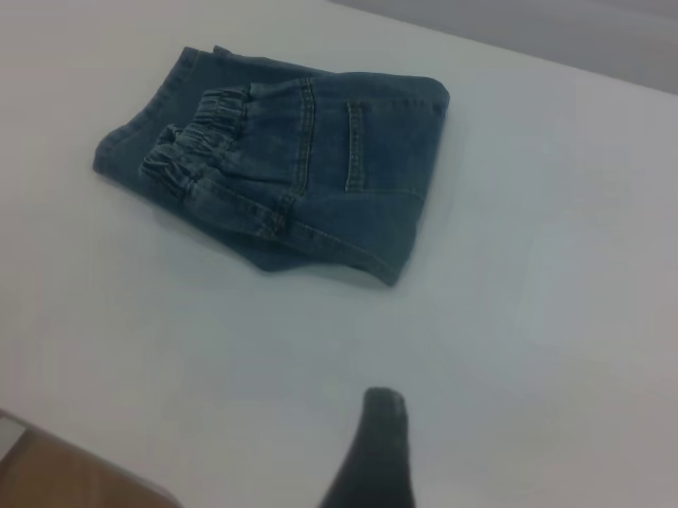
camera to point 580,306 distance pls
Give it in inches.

19.8

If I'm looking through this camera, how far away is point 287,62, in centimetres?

65.8

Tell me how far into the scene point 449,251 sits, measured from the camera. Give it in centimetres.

53.4

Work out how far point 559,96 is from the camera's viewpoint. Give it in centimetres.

66.4

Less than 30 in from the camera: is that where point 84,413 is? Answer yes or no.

yes

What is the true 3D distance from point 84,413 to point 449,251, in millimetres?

303

